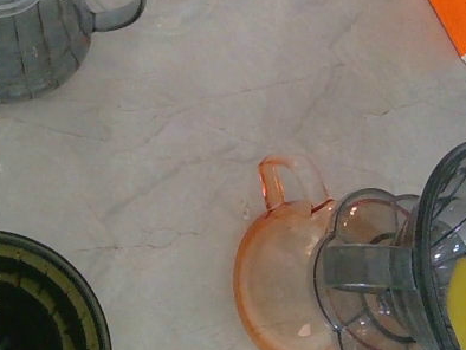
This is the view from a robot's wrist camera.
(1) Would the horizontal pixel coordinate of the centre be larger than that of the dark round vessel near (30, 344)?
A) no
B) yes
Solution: B
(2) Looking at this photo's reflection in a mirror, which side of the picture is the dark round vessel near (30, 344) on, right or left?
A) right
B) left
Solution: A
